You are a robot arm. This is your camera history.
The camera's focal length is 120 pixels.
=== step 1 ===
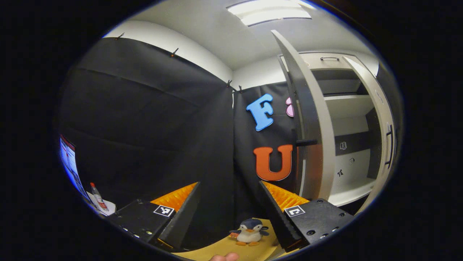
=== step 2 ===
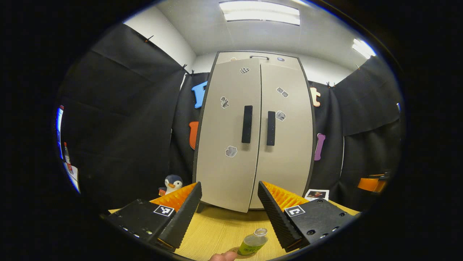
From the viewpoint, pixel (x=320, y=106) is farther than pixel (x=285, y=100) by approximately 43.8 cm.
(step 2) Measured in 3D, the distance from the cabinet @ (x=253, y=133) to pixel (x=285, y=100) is 20.1 cm.
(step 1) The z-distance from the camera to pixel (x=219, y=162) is 82.2 cm.
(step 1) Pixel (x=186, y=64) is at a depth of 64.9 cm.
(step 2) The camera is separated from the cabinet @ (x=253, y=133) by 39.8 cm.
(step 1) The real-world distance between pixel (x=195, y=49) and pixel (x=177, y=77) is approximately 92.9 cm.
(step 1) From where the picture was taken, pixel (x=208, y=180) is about 70.5 cm away.
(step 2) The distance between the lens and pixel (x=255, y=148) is 39.2 cm.
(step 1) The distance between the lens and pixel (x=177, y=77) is 60.5 cm.
